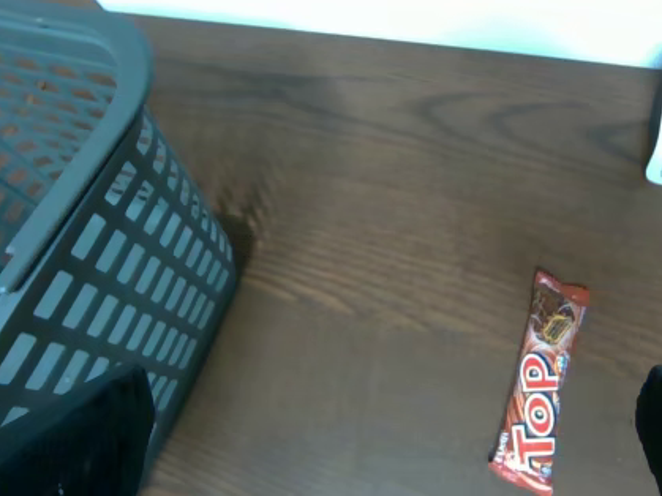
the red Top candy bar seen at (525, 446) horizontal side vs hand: Right
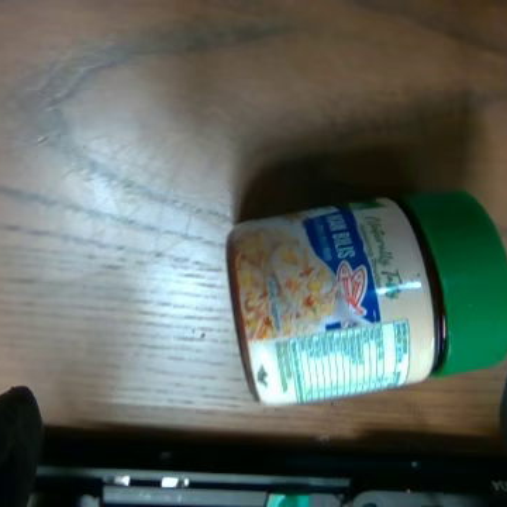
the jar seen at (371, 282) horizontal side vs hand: Right
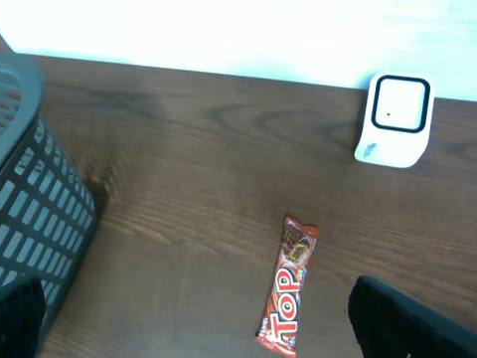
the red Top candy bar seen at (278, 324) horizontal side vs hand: Right
